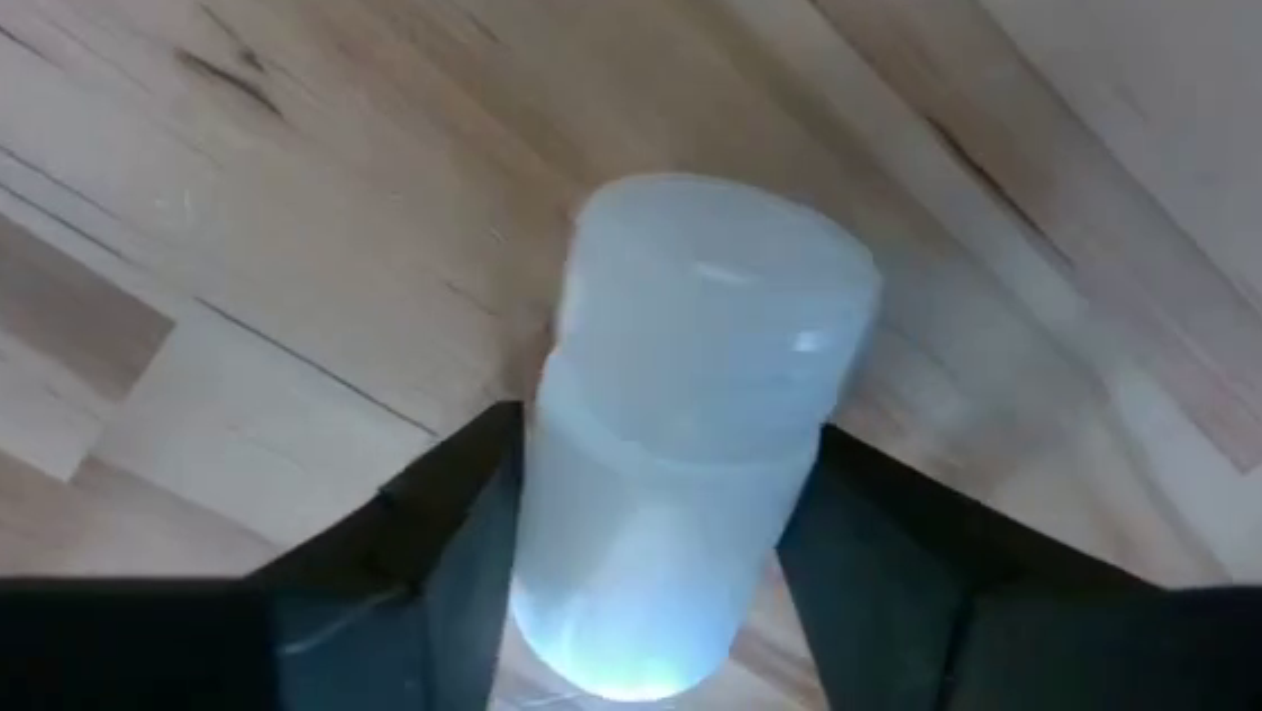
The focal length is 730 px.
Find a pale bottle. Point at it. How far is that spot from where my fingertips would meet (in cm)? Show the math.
Where the fingertips would meet: pixel (656, 439), depth ≈ 11.0 cm
Pale bottle: pixel (687, 430), depth ≈ 8.5 cm
Ahead = object depth − fingertip depth = 8.5 − 11.0 = -2.5 cm
Right of the fingertips ≈ 0.1 cm
Down from the fingertips ≈ -0.5 cm
Distance = √(ahead² + right² + down²) = √((-2.5)² + 0.1² + (-0.5)²) = 2.6 cm
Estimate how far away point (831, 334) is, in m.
0.09
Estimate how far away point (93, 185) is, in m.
0.10
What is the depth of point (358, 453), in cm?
12.6
